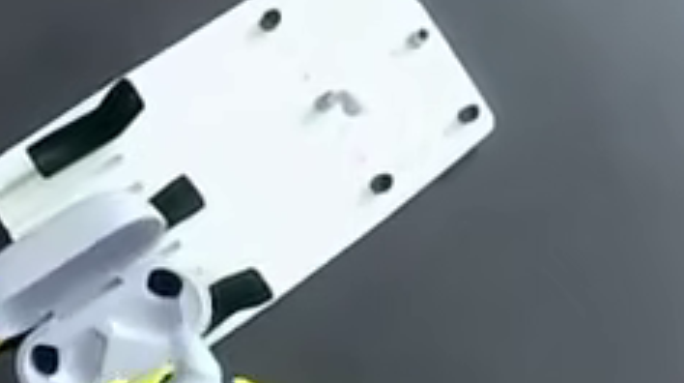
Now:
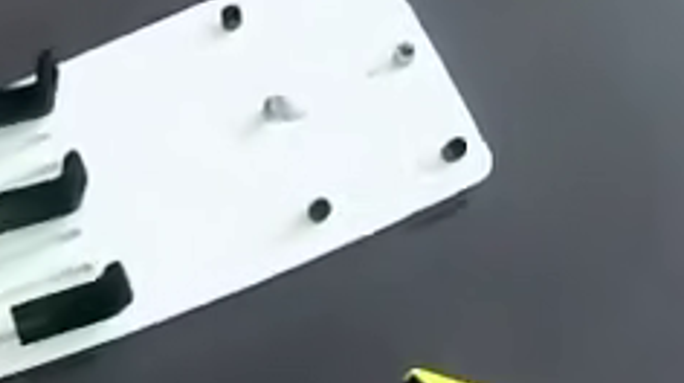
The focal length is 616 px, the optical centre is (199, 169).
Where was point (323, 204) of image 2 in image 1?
[385, 178]
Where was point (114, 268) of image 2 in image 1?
[247, 274]
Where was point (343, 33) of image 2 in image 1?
[363, 21]
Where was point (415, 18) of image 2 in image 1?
[418, 2]
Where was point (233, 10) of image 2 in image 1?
[273, 13]
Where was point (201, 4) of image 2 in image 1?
[233, 9]
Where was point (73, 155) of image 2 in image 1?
[181, 180]
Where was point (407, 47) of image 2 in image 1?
[422, 33]
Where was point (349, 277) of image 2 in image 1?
[405, 234]
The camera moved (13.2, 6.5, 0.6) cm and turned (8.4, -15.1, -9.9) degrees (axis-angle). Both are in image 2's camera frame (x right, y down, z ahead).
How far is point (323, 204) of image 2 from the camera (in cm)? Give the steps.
Same point in image 1: (385, 178)
Lens distortion: small
Corrected for the turn = (385, 178) rotated by (-8.4, 15.1, 9.9) degrees = (574, 329)
Disparity in x = 574 - 323 = 251 px
Pixels from centre = 574 - 199 = 375 px
Depth = (focal length * move right - pixels from centre * move ahead) / disparity = (616 * 13.2 - 375 * 0.6) / 251 = (8131.2 - 225) / 251 = 7906.2 / 251 = 31.5 cm
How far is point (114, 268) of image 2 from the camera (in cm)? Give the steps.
Same point in image 1: (247, 274)
Lens distortion: small
Corrected for the turn = (247, 274) rotated by (-8.4, 15.1, 9.9) degrees = (393, 401)
Disparity in x = 393 - 114 = 279 px
Pixels from centre = 393 - 199 = 194 px
Depth = (focal length * move right - pixels from centre * move ahead) / disparity = (616 * 13.2 - 194 * 0.6) / 279 = (8131.2 - 116.4) / 279 = 8014.8 / 279 = 28.7 cm
